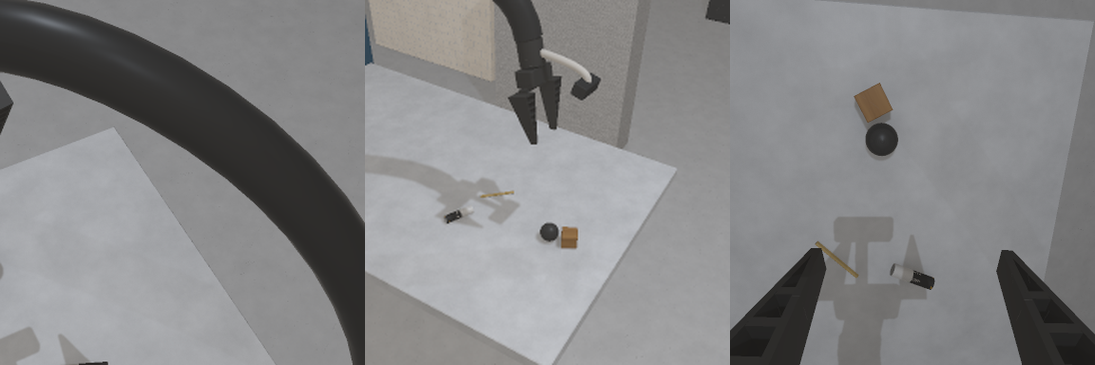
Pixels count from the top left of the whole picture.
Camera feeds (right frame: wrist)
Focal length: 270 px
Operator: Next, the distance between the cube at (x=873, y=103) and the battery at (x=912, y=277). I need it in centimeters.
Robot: Roughly 24.4cm
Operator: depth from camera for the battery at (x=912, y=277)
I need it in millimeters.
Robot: Roughly 391mm
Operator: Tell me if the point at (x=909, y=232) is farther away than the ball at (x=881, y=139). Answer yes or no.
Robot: Yes
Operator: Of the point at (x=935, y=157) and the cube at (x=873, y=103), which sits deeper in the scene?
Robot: The point at (x=935, y=157)
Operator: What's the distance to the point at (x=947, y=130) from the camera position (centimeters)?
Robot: Roughly 36.0cm
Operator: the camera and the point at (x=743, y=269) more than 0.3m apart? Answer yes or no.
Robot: Yes
